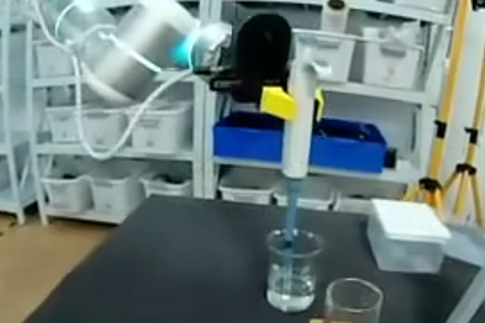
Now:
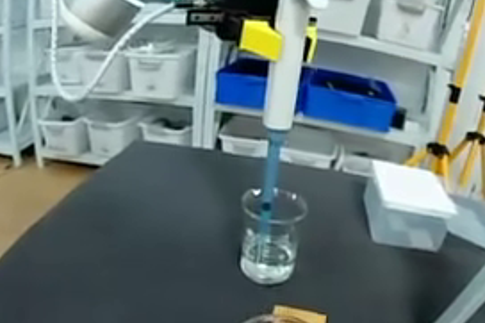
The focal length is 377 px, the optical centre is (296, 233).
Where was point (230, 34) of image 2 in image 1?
[246, 97]
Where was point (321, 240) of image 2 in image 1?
[333, 272]
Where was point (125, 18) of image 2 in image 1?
[146, 83]
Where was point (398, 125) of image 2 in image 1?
[390, 165]
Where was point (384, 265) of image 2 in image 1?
[392, 288]
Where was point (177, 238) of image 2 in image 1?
[206, 279]
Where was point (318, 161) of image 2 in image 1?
[317, 205]
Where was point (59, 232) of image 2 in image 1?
[96, 278]
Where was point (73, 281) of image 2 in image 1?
[117, 319]
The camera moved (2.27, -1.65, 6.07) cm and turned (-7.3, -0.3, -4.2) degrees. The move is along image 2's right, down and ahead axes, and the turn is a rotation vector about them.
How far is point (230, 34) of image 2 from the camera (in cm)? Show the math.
Same point in image 1: (246, 97)
Lens distortion: too large to triangulate
Depth by eye ≈ 32.8 cm
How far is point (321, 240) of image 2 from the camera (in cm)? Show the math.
Same point in image 1: (333, 272)
Lens distortion: small
Without the rotation = (333, 272) rotated by (7.3, 0.3, 4.2) degrees = (334, 227)
Disparity in x = 334 - 321 = 13 px
Pixels from centre = 334 - 296 = 38 px
Depth = (focal length × move right - pixels from centre × move ahead) / disparity = (377 × 2.27 - 38 × 6.07) / 13 = (855.79 - 230.66) / 13 = 625.13 / 13 = 48.1 cm
